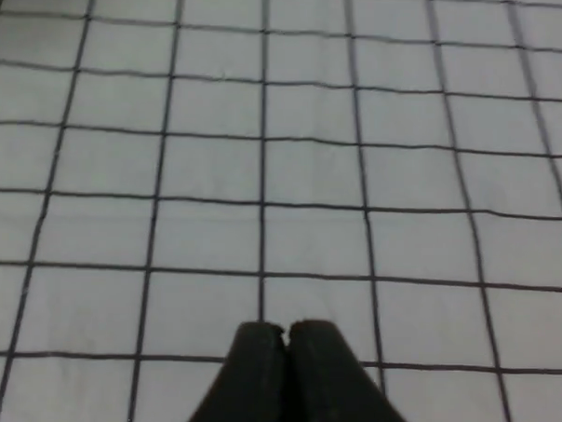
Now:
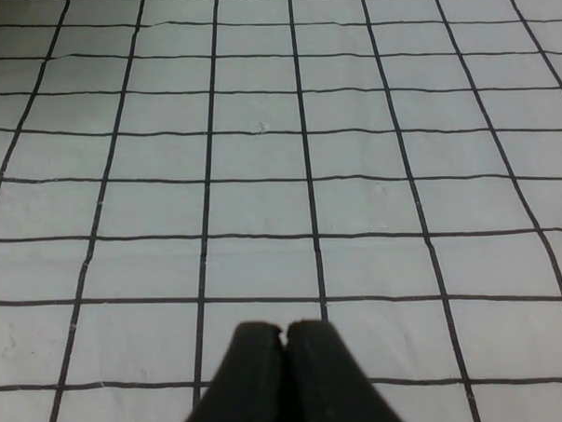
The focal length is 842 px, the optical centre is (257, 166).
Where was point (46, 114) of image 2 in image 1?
[8, 38]
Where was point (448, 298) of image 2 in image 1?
[377, 279]
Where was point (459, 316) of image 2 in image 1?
[383, 298]
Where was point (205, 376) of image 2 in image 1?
[147, 350]
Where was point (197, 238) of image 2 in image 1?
[149, 200]
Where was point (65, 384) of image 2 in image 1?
[15, 351]
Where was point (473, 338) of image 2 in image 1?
[393, 322]
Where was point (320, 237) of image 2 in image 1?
[266, 205]
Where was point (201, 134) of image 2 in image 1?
[162, 77]
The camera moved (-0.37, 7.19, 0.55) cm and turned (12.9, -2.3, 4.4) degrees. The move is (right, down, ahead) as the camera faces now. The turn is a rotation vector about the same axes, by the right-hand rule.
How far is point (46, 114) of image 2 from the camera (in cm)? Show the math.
In image 1: (8, 38)
Lens distortion: small
Corrected for the turn = (8, 38) rotated by (-12.9, 2.3, -4.4) degrees = (44, 247)
Shift in y = 247 - 114 = 133 px
Pixels from centre = 247 - 166 = 81 px
Depth = (focal length * move down - pixels from centre * move ahead) / shift = (842 * 7.19 - 81 * 0.55) / 133 = (6053.98 - 44.55) / 133 = 6009.43 / 133 = 45.2 cm
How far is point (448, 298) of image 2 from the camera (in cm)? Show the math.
In image 1: (377, 279)
Lens distortion: small
Corrected for the turn = (377, 279) rotated by (-12.9, 2.3, -4.4) degrees = (436, 471)
Shift in y = 471 - 298 = 173 px
Pixels from centre = 471 - 166 = 305 px
Depth = (focal length * move down - pixels from centre * move ahead) / shift = (842 * 7.19 - 305 * 0.55) / 173 = (6053.98 - 167.75) / 173 = 5886.23 / 173 = 34.0 cm
